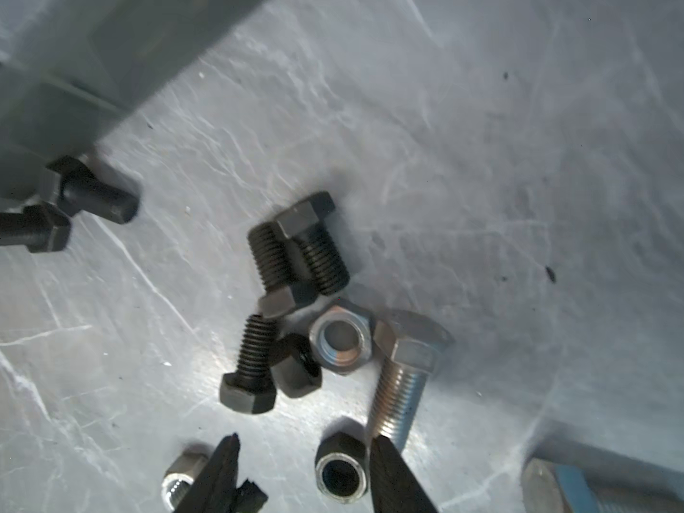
### In the picture, would the silver bolt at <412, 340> be moved right or left to get to the black nut at <294, 366>?
left

### Assuming the silver bolt stays put, should the small silver nut at <342, 479> be carried down or up in the picture to reach it?
up

### Lateral alignment with the small silver nut at <342, 479>: which direction should the gripper move?
right

### Regarding the picture, is the black nut at <294, 366> down or up from the small silver nut at <342, 479>?
up

